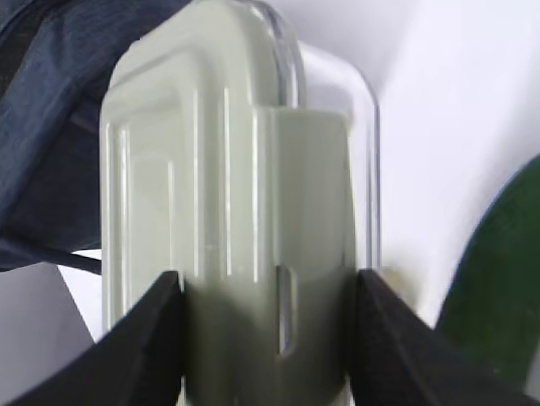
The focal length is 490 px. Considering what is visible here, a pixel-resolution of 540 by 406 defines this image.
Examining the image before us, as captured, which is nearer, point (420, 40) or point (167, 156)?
point (167, 156)

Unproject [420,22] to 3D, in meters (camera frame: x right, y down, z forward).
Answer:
(0.097, -0.116, 0.319)

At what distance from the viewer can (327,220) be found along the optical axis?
0.329ft

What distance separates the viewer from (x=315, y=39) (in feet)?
1.32

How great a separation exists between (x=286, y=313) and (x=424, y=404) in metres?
0.03

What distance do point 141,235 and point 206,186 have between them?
4.9cm

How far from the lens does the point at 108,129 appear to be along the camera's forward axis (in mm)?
158

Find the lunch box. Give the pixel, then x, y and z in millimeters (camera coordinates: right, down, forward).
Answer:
(233, 229), at (-7, 5, 98)

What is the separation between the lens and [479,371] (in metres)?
0.08

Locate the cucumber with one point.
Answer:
(515, 263)

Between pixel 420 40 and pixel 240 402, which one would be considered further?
pixel 420 40

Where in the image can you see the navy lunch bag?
(38,108)

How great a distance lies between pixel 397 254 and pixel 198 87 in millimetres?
222

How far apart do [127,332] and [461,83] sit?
0.26 meters

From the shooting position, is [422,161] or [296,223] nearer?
[296,223]

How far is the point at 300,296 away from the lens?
0.10 m

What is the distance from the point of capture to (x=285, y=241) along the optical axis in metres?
0.09

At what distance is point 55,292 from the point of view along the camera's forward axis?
0.93 meters

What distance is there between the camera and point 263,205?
93 mm

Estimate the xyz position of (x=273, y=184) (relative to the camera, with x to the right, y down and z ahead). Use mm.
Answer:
(1, -3, 93)
